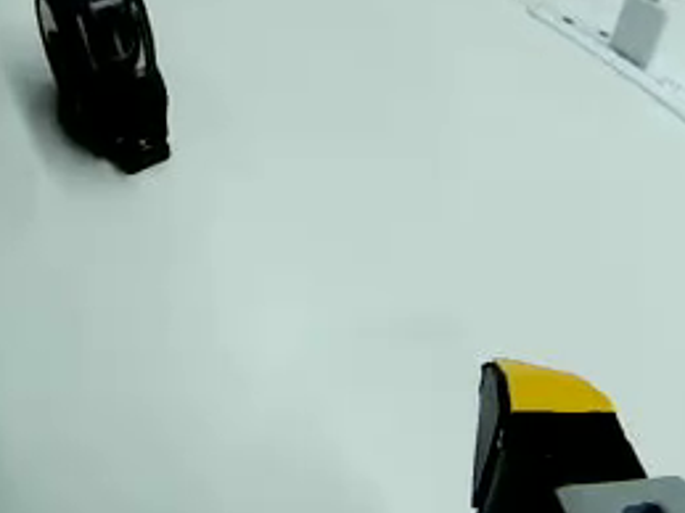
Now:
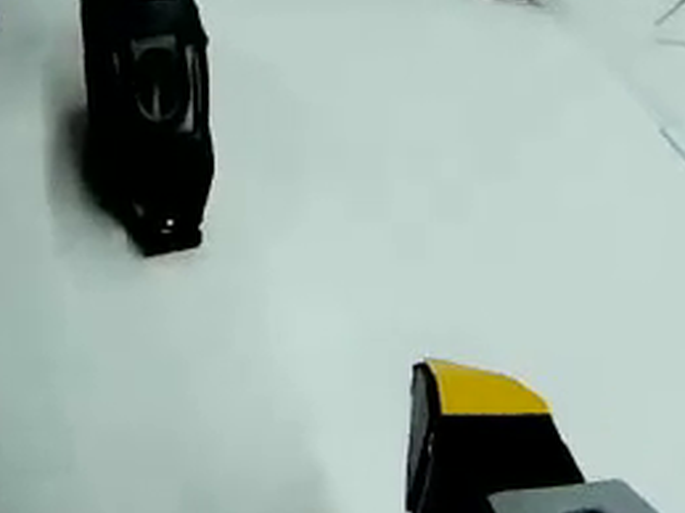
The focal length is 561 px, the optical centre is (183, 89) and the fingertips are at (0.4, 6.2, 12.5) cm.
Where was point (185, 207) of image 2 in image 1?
[153, 128]
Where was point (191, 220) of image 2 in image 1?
[160, 137]
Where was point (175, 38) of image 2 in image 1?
out of view
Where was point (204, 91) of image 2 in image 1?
[150, 37]
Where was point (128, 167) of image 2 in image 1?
[103, 105]
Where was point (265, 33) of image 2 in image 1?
[170, 24]
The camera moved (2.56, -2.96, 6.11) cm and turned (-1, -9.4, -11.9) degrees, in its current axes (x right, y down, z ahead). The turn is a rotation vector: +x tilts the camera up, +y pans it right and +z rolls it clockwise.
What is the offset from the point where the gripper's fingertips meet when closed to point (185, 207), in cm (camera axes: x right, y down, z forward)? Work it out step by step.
In image 1: (153, 128)
Lens distortion: small
Without the rotation = (153, 128) rotated by (1, 9.4, 11.9) degrees = (238, 121)
Disparity in y = 121 - 207 = -86 px
Pixels from centre = 121 - 89 = 32 px
Depth = (focal length · move down - pixels from centre · move ahead) / disparity = (561 · (-2.96) - 32 · 6.11) / (-86) = (-1660.56 - 195.52) / (-86) = -1856.08 / (-86) = 21.6 cm
Right of the camera = (x - centre x) · depth / focal length = (185 - 183) · 21.6 / 561 = 0.1 cm
Down from the camera = (y - centre y) · depth / focal length = (207 - 89) · 21.6 / 561 = 4.5 cm
From the fingertips = (right, down, depth) - fingertips = (0.1, 4.5, 21.6) - (0.4, 6.2, 12.5) = (-0.3, -1.7, 9.1) cm
Between the fingers? no
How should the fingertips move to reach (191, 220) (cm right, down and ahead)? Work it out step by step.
In image 1: (160, 137)
Lens distortion: small
Without the rotation = (160, 137) rotated by (1, 9.4, 11.9) degrees = (243, 131)
Disparity in y = 131 - 220 = -89 px
Pixels from centre = 131 - 89 = 42 px
Depth = (focal length · move down - pixels from centre · move ahead) / disparity = (561 · (-2.96) - 42 · 6.11) / (-89) = (-1660.56 - 256.62) / (-89) = -1917.18 / (-89) = 21.5 cm
Right of the camera = (x - centre x) · depth / focal length = (191 - 183) · 21.5 / 561 = 0.3 cm
Down from the camera = (y - centre y) · depth / focal length = (220 - 89) · 21.5 / 561 = 5.0 cm
From the fingertips = (right, down, depth) - fingertips = (0.3, 5.0, 21.5) - (0.4, 6.2, 12.5) = (-0.1, -1.2, 9.0) cm
Between the fingers? no
